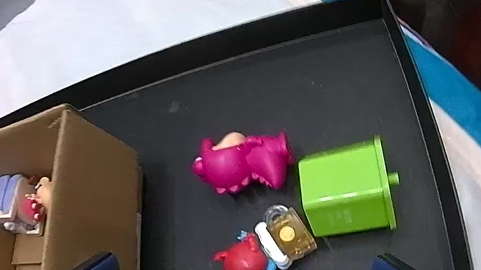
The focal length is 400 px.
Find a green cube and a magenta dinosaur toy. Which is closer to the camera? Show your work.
Green cube: pixel (345, 190), depth ≈ 21.1 cm
Magenta dinosaur toy: pixel (243, 163), depth ≈ 26.0 cm
Depths: 21.1 < 26.0
Closer to the camera: green cube
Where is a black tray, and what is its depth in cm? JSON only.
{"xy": [286, 86], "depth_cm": 30.3}
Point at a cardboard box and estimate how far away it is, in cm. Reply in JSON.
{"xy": [97, 182], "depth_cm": 24.1}
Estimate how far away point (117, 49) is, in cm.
39.2
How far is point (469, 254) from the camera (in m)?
0.188
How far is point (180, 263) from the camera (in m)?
0.276
